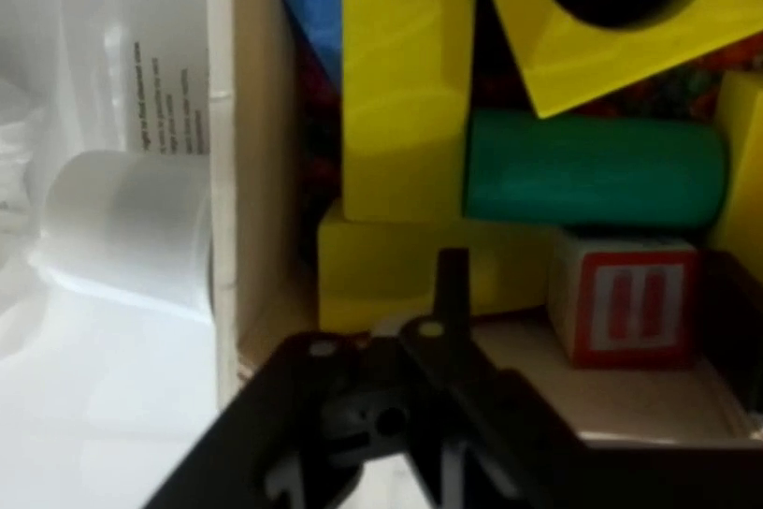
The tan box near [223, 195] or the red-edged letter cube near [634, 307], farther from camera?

red-edged letter cube

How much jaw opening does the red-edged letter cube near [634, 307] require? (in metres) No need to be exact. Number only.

0.03

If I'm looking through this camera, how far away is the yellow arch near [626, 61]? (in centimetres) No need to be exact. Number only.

15

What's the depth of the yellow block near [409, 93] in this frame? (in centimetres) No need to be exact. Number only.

15

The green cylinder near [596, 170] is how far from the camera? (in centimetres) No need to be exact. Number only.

16

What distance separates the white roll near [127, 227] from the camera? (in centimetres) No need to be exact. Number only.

16

